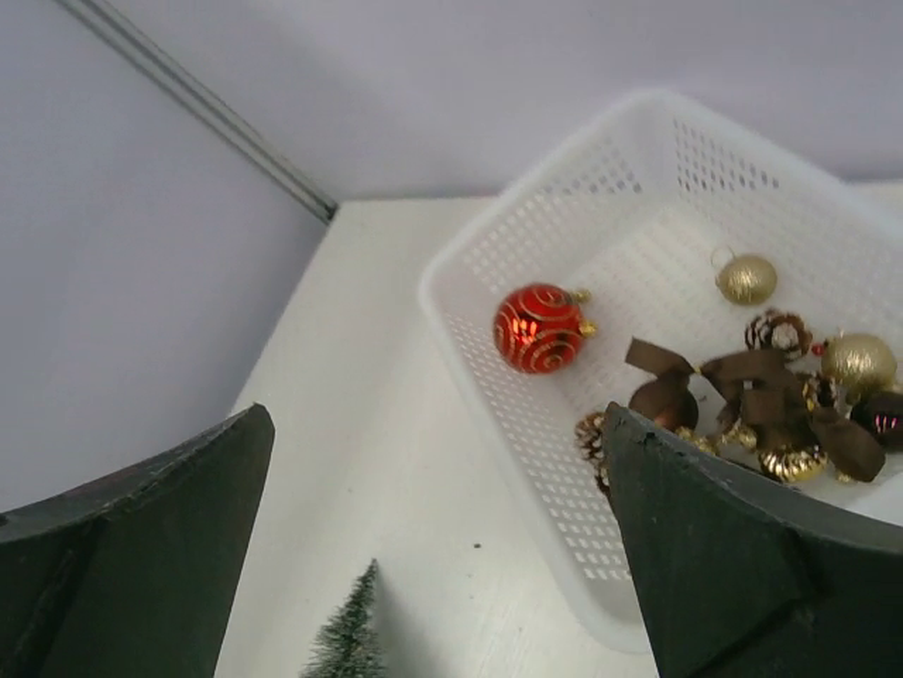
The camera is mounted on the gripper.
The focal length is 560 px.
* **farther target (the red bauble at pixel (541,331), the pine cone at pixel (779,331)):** The red bauble.
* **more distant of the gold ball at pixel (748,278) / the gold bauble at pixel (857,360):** The gold ball.
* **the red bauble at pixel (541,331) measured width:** 81 mm.
